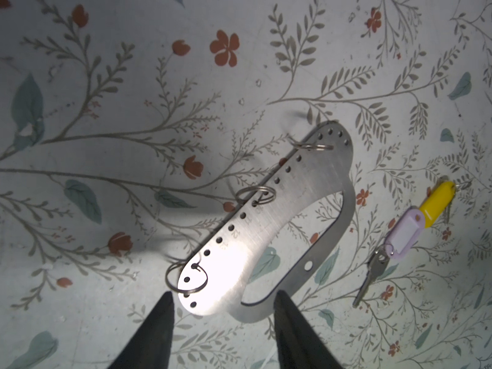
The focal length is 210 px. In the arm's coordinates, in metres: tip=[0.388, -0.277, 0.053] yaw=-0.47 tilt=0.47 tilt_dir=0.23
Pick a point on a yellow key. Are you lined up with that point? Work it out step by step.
Yellow key: pixel (437, 201)
Going straight down, the gripper lands at: (204, 264)
Error right in the image ~ 0.218 m
Error up in the image ~ 0.017 m
Image right, in the arm's axes = (cos(yaw), sin(yaw)) = (cos(-0.47), sin(-0.47)) = (0.892, -0.453)
Image up, in the arm's axes = (-sin(yaw), cos(yaw)) = (0.453, 0.892)
Move = error right * image right + error up * image up = 0.218 * (0.892, -0.453) + 0.017 * (0.453, 0.892) = (0.202, -0.084) m
Goal = tip + move = (0.388, -0.277) + (0.202, -0.084) = (0.590, -0.361) m
Length of the move = sqrt(0.202**2 + (-0.084)**2) = 0.219 m
Lined up (within 0.02 m)? 0.219 >= 0.02, so no
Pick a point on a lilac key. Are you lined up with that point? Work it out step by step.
Lilac key: pixel (402, 237)
Going straight down, the gripper lands at: (204, 264)
Error right in the image ~ 0.179 m
Error up in the image ~ -0.010 m (as if seen from straight overhead; perspective puts the point's pixel above the landing spot)
Image right, in the arm's axes = (cos(yaw), sin(yaw)) = (cos(-0.47), sin(-0.47)) = (0.892, -0.453)
Image up, in the arm's axes = (-sin(yaw), cos(yaw)) = (0.453, 0.892)
Move = error right * image right + error up * image up = 0.179 * (0.892, -0.453) + (-0.010) * (0.453, 0.892) = (0.155, -0.090) m
Goal = tip + move = (0.388, -0.277) + (0.155, -0.090) = (0.543, -0.367) m
Length of the move = sqrt(0.155**2 + (-0.090)**2) = 0.179 m
Lined up (within 0.02 m)? 0.179 >= 0.02, so no
